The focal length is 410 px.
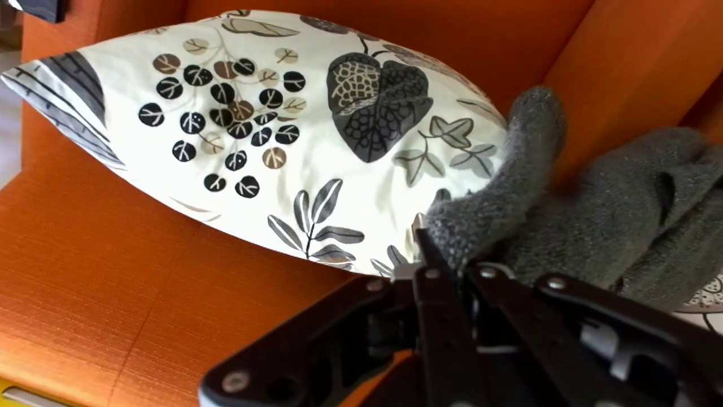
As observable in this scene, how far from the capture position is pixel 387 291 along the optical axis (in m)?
0.118

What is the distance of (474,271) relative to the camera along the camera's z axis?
131 mm

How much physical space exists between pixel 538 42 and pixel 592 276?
1.946 ft

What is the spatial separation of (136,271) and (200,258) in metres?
0.063

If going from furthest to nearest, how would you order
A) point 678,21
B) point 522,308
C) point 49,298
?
point 678,21, point 49,298, point 522,308

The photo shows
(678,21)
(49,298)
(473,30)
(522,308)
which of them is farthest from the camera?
(473,30)

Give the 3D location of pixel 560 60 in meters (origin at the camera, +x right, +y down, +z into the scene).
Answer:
(0.312, -0.231, 0.659)

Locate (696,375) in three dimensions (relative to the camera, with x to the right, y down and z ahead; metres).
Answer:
(0.072, 0.037, 0.090)

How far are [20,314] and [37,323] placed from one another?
0.058 feet

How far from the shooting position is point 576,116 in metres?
0.559

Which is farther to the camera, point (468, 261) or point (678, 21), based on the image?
point (678, 21)

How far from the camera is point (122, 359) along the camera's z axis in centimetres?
40.1

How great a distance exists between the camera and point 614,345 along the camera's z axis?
0.105 metres

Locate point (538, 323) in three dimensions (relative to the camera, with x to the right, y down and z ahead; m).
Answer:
(0.040, 0.027, 0.096)

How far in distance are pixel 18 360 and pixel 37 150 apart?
304 millimetres

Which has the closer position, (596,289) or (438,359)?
(438,359)

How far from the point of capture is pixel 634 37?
20.25 inches

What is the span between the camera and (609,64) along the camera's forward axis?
1.772 feet

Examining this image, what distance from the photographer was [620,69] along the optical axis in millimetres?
517

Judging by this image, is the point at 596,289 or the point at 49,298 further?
the point at 49,298

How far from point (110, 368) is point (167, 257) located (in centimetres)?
11.7

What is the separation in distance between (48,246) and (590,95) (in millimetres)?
660

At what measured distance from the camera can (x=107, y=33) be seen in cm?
49.8
